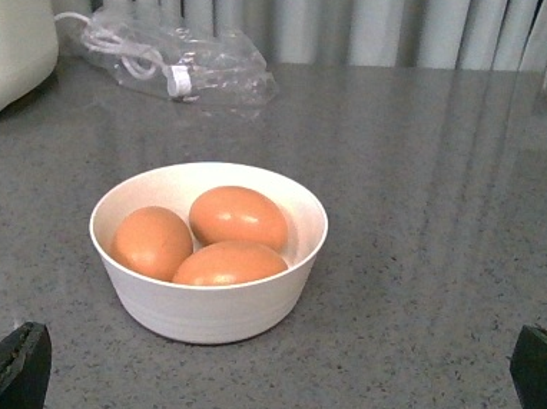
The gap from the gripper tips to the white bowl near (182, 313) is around 15.5cm.
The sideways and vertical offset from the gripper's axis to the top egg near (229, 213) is 0.7cm to the left and 8.2cm down.
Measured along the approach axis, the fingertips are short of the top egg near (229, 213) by 18.8cm.
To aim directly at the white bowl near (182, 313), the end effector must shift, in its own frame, down.
